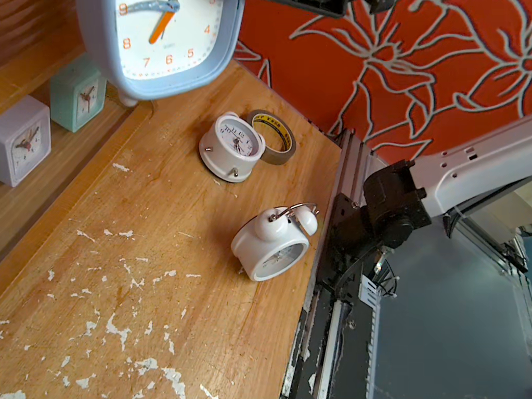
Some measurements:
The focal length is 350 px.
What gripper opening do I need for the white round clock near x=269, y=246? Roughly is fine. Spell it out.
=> four inches
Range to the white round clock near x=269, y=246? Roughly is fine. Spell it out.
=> fifteen inches
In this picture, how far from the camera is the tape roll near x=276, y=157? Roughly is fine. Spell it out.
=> twenty-three inches
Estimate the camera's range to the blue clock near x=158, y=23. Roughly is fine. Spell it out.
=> nine inches
